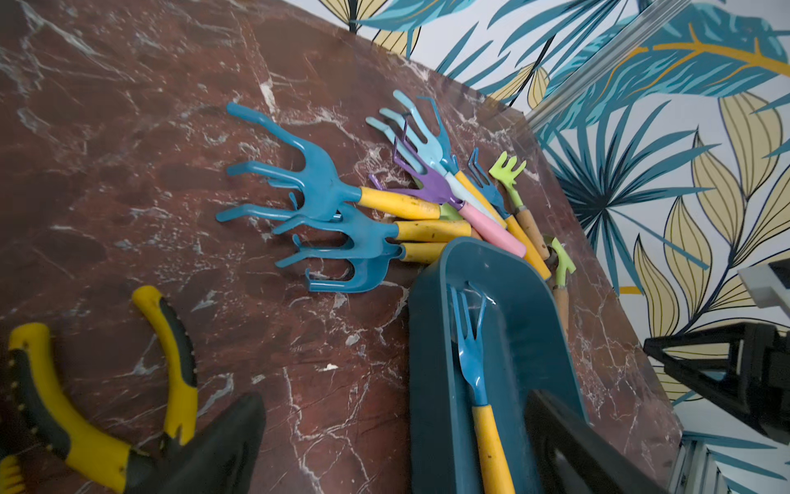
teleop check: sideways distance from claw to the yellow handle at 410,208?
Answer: Close to 1.7 cm right.
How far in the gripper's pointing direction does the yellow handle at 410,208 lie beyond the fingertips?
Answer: I'd say 21.8 cm.
